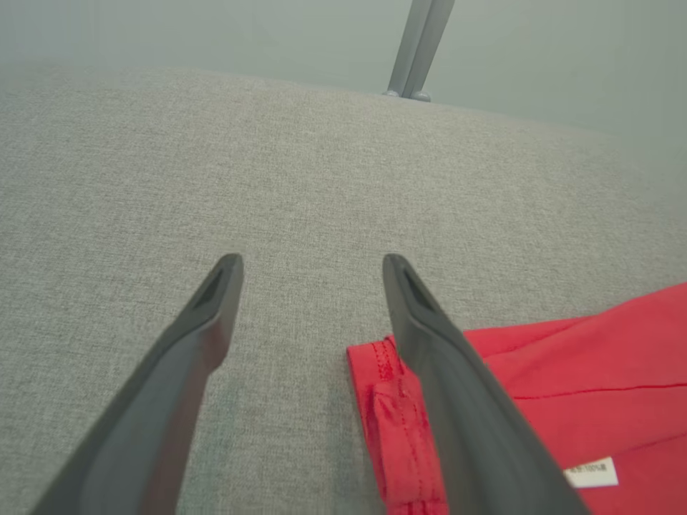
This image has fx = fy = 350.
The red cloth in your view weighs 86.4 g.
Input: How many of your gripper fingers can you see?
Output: Two
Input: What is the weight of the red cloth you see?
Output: 86.4 g
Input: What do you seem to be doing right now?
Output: You seem to be reaching to grasp or fold a piece of fabric.
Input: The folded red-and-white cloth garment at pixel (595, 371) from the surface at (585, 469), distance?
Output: Somewhere around 4.7 cm.
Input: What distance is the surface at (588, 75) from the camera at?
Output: I'd estimate 67.7 cm.
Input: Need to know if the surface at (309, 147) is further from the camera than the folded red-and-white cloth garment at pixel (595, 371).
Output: Yes.
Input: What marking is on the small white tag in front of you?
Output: Dark printed characters
